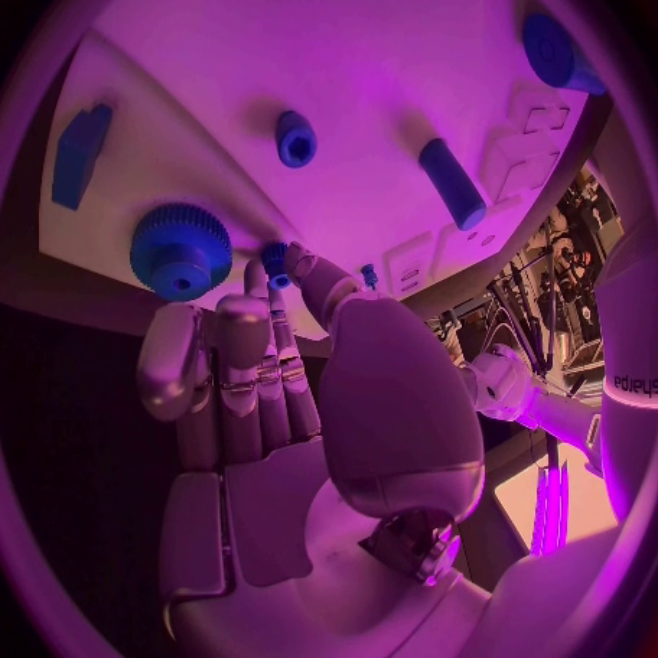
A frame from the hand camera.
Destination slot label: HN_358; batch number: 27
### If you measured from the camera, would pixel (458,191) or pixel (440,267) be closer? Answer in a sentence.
That's pixel (458,191).

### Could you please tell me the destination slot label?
The destination slot label is HN_358.

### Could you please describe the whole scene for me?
A robotic hand reaches toward a pale board fitted with several blue parts, including toothed gears and rounded pegs, and its fingers are at a small blue gear. The scene is bathed in purple-pink light and seen through a round, wide-angle view. In the background on the right are another robotic-looking arm part, a bright panel and some cluttered equipment.

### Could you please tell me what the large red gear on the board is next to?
The large gear is blue, not red.

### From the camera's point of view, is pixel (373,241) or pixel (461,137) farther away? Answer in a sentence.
Pixel (373,241), it's more distant.

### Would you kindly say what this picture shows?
It shows a robotic hand with its fingers at a small blue part on a pale board that holds other blue pieces.

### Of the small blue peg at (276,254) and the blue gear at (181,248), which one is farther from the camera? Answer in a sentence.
The small blue peg is further away.

